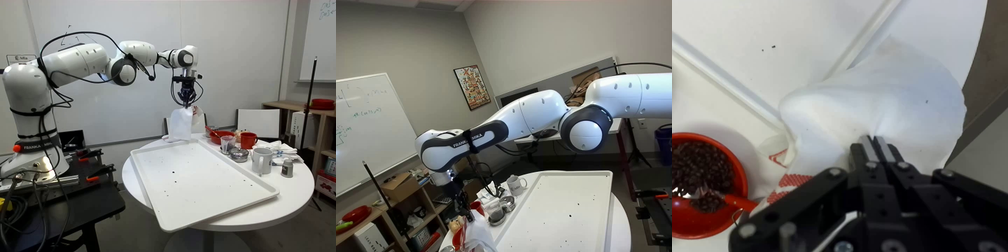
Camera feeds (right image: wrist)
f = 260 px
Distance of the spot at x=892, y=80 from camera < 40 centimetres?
yes
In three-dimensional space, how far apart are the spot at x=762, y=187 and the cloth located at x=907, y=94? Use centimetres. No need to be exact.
approximately 33 centimetres
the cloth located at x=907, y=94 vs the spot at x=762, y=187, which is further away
the spot at x=762, y=187
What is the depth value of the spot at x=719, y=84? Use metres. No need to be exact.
approximately 0.37 metres
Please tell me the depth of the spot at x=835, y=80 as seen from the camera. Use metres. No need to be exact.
approximately 0.18 metres
